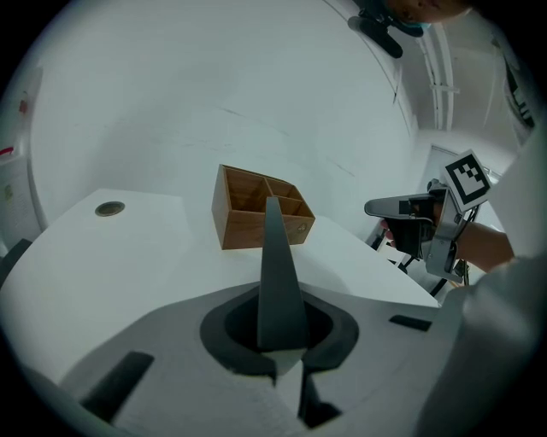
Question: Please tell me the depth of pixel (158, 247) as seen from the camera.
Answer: 15.6 cm

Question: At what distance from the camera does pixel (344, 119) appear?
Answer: 63.6 cm

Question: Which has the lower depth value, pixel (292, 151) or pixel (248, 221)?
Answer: pixel (248, 221)

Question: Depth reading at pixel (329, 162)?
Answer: 74.5 cm

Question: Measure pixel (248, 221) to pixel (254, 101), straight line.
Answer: 53.4 cm

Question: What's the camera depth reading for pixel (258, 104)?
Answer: 43.2 cm

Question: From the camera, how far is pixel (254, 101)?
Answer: 42.0 cm

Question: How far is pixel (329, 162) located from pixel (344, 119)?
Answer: 31.0 cm

